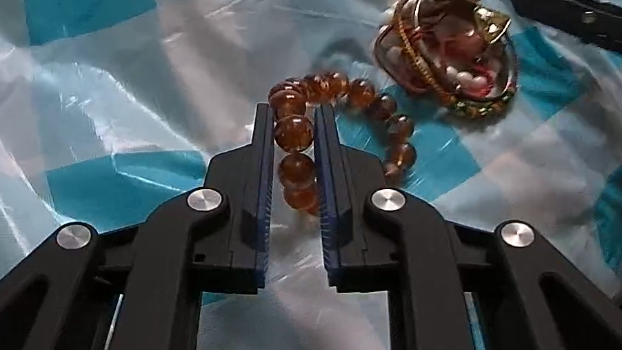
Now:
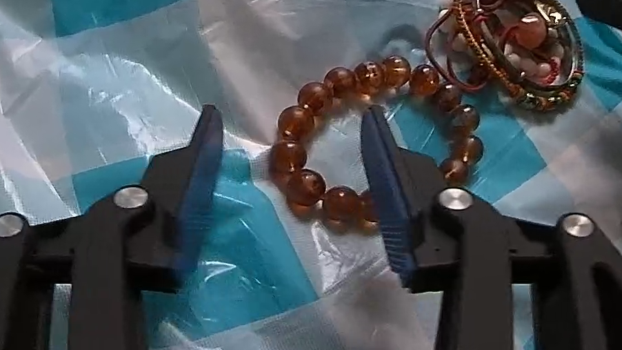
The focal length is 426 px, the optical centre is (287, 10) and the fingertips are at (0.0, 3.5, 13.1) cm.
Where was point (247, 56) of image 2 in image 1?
[203, 65]
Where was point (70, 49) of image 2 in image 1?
[43, 57]
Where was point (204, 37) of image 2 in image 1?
[164, 47]
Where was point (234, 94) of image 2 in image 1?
[189, 99]
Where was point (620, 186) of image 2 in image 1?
[555, 189]
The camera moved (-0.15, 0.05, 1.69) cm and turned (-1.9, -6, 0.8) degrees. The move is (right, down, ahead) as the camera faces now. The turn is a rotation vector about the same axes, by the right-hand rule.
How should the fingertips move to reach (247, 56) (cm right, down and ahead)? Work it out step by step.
Same point in image 1: (203, 65)
Lens distortion: small
Without the rotation = (203, 65) rotated by (1.9, 6, -0.8) degrees = (249, 51)
Disparity in y = 51 − 56 = -5 px, too small to triangulate
Depth by eye ≈ 14.6 cm
Right of the camera = (x − centre x) × depth ÷ focal length = (247 − 287) × 14.6 ÷ 426 = -1.4 cm
Down from the camera = (y − centre y) × depth ÷ focal length = (56 − 10) × 14.6 ÷ 426 = 1.6 cm
From the fingertips = (right, down, depth) − fingertips = (-1.4, 1.6, 14.6) − (0.0, 3.5, 13.1) = (-1.4, -1.9, 1.5) cm
Would closing now pinch that exact spot? no
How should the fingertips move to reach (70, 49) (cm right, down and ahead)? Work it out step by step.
Same point in image 1: (43, 57)
Lens distortion: too large to triangulate
Depth by eye ≈ 13.6 cm
Right of the camera ≈ -7.7 cm
Down from the camera ≈ 1.4 cm
From the fingertips = (right, down, depth) − fingertips = (-7.7, 1.4, 13.6) − (0.0, 3.5, 13.1) = (-7.7, -2.1, 0.5) cm
Would closing now pinch that exact spot? no
